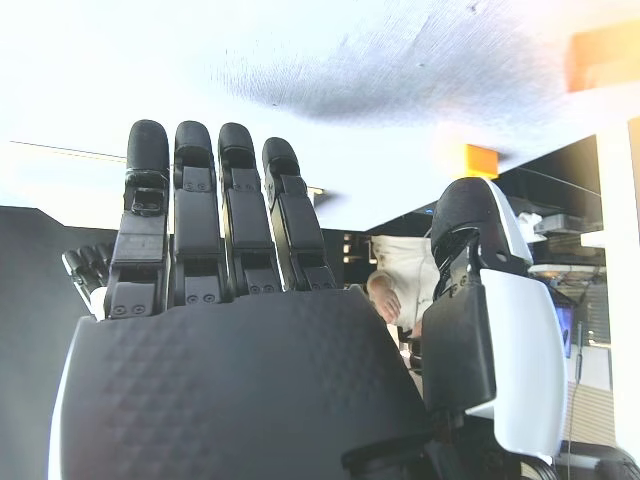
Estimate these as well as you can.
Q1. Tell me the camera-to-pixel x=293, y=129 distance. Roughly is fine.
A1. 19 cm

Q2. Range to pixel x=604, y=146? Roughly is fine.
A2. 41 cm

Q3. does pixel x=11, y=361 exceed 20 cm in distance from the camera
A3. yes

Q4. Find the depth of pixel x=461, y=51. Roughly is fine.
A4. 13 cm

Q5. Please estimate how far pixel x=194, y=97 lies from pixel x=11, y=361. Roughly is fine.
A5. 62 cm

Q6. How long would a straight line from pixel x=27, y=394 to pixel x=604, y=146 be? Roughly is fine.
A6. 96 cm

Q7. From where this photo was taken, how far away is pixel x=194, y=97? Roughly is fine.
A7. 16 cm

